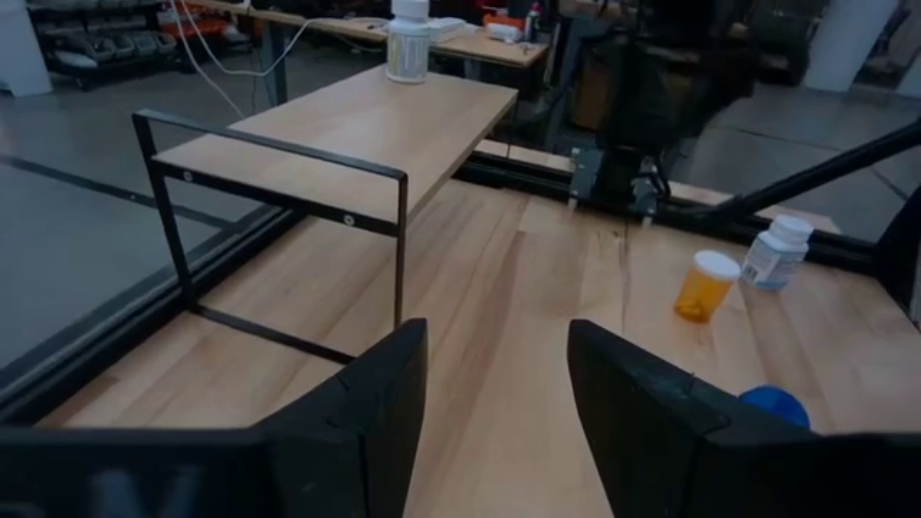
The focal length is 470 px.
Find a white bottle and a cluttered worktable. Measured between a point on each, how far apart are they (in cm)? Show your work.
White bottle: pixel (779, 249), depth ≈ 53.1 cm
Cluttered worktable: pixel (523, 265), depth ≈ 54.3 cm
Gap in the image plane ≈ 29.4 cm
Depth gap = 54.3 − 53.1 = 1.2 cm
Distance = √(gap in the image plane² + depth gap²) = √(29.4² + 1.2²) = 29.4 cm
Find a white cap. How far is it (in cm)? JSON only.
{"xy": [714, 264], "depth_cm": 46.7}
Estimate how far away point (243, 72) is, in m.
3.584
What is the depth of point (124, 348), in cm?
36.4
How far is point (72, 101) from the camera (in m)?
3.161
